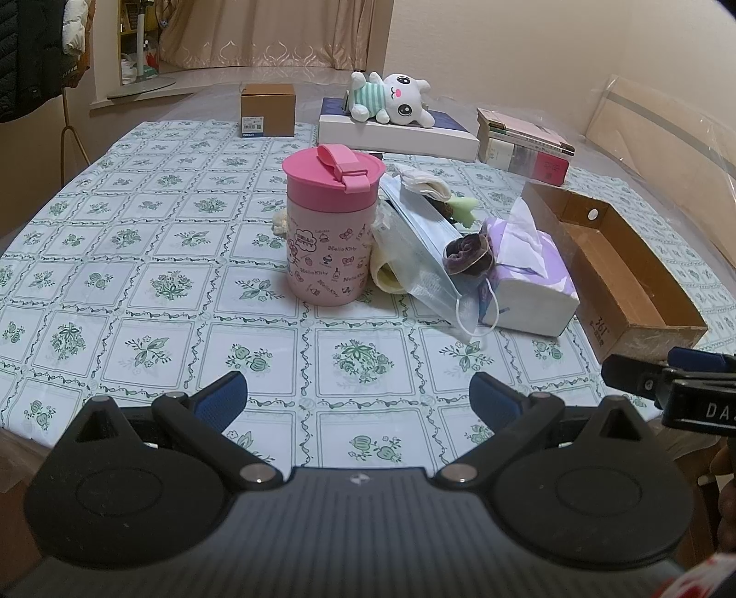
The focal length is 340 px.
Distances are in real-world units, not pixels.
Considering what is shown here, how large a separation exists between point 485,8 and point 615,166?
922mm

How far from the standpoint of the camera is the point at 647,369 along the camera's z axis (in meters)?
0.130

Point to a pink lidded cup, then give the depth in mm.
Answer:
(329,226), 286 mm

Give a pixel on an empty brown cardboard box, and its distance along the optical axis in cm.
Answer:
(620, 276), 45.6 cm

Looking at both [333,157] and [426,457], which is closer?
[426,457]

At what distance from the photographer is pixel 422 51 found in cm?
124.9

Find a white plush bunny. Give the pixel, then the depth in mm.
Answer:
(395,99), 633 mm

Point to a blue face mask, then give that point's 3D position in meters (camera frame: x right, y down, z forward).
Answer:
(427,249), at (0.068, -0.042, 0.335)

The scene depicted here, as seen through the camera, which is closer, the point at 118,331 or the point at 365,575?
the point at 365,575

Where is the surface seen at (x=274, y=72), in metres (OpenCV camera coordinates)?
(-0.473, -1.214, 1.594)

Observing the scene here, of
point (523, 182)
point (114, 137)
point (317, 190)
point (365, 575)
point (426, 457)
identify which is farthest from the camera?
point (114, 137)

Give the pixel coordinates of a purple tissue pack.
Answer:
(528,276)

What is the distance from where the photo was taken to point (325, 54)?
1817mm

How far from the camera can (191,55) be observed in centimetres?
166.3

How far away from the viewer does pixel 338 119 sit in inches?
25.87

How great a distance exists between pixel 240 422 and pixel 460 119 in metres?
1.169

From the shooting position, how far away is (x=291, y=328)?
12.45 inches

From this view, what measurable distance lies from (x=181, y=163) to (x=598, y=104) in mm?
2051

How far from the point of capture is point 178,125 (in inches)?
28.22

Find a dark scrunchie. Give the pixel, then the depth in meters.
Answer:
(468, 253), 0.317 meters

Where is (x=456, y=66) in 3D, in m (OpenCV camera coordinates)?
(0.447, -1.038, 1.299)

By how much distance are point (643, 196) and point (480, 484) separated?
4.584 feet

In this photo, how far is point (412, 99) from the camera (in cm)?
63.8
